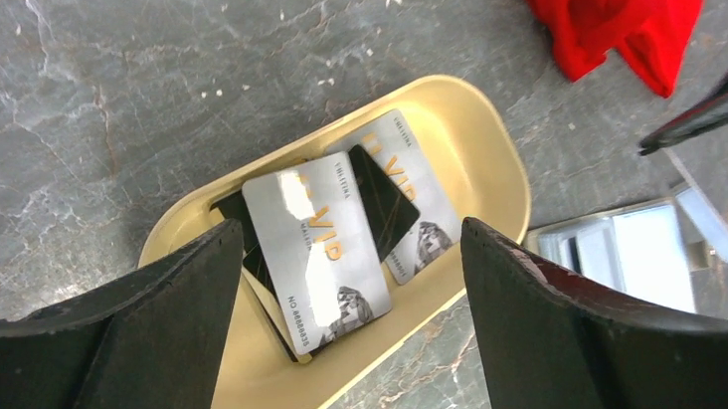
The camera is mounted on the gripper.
Measured only along the gripper's pointing direction, how far away from the fingertips is the silver VIP card @ (303, 199)? Tell me briefly.
Answer:
About 4.5 centimeters along the axis.
What's the spacing between the jaw tips and the beige tray @ (266, 383)? Answer in a sentence.
Answer:
The beige tray @ (266, 383) is 9.9 centimeters away.
Which direction, left or right, aligns the end effector with the silver VIP card @ (303, 199)? Answer in a sentence.
Answer:
I'm going with left.
